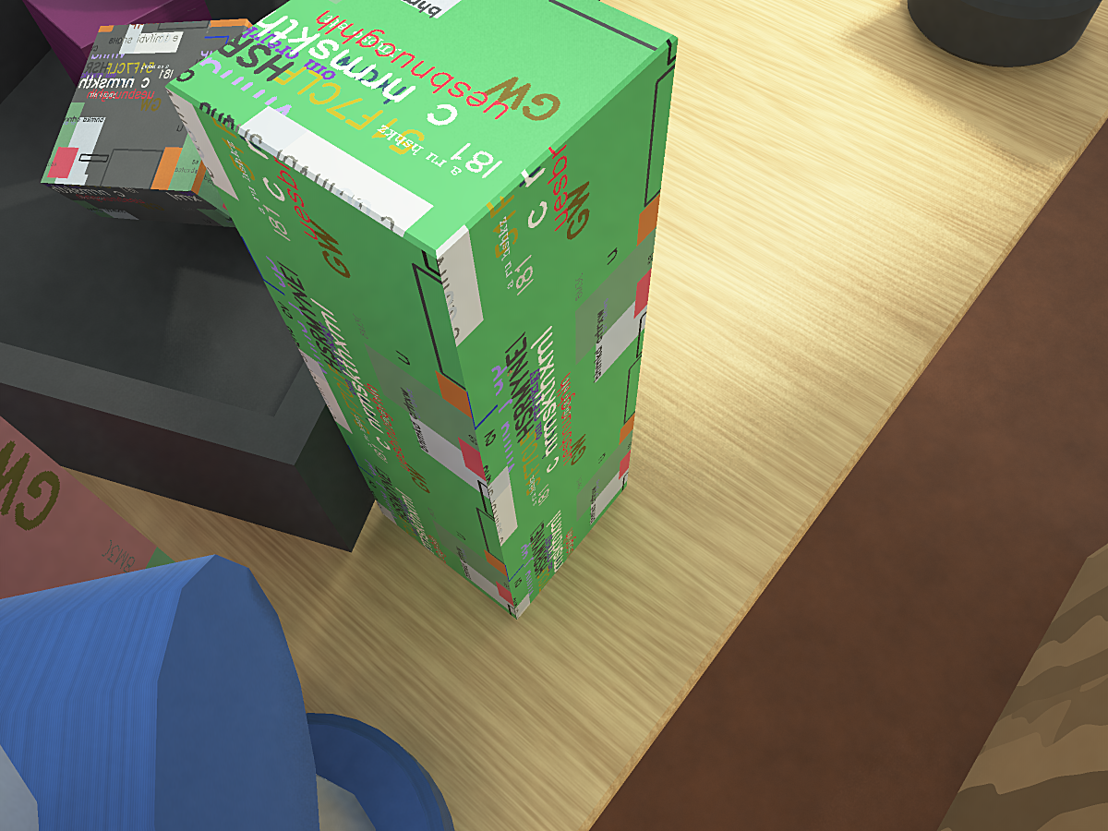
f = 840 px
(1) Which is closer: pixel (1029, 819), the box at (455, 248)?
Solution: The box at (455, 248)
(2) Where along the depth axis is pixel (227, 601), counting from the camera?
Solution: Approximately 12.5 centimeters
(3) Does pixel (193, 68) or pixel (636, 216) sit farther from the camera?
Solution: Pixel (636, 216)
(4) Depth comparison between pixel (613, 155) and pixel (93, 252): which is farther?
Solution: Pixel (93, 252)
